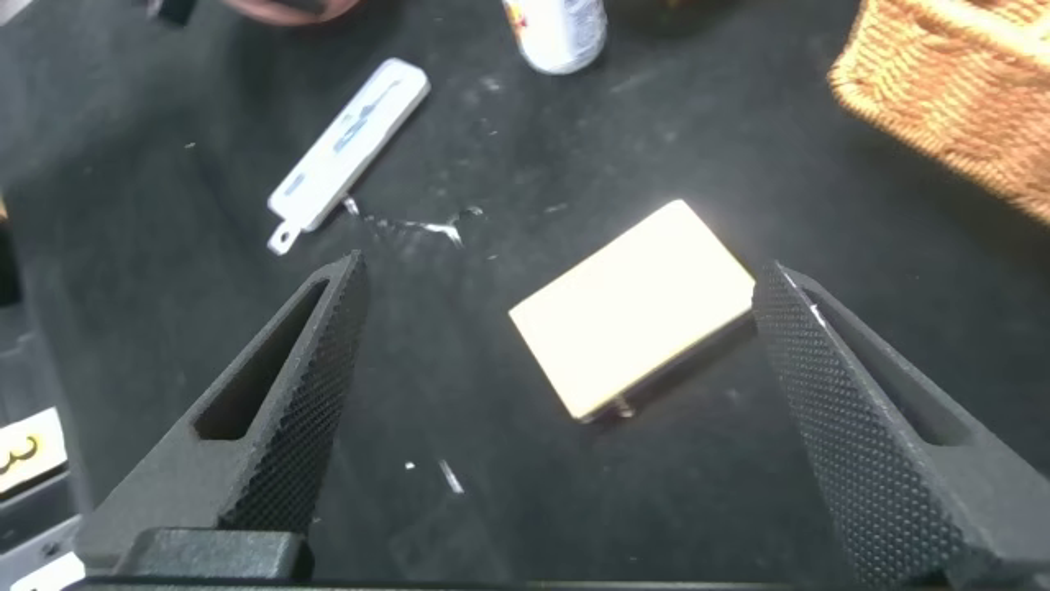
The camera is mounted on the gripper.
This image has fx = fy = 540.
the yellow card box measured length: 4 in.
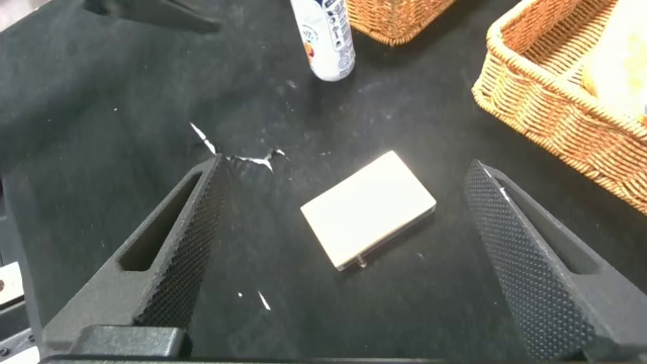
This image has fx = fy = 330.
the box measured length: 4 in.
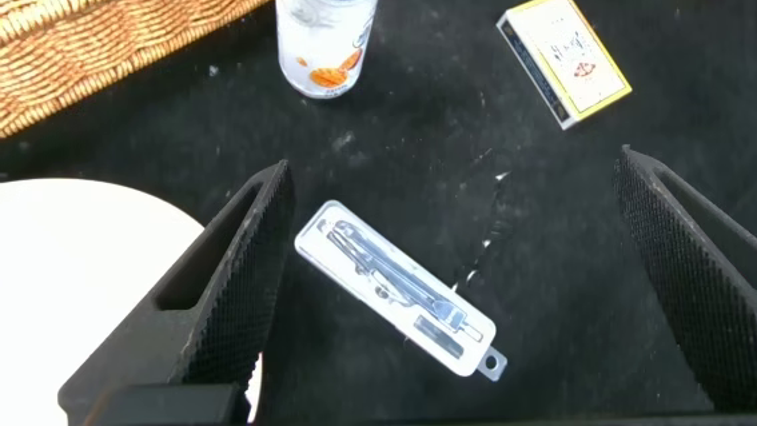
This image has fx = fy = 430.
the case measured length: 5 in.
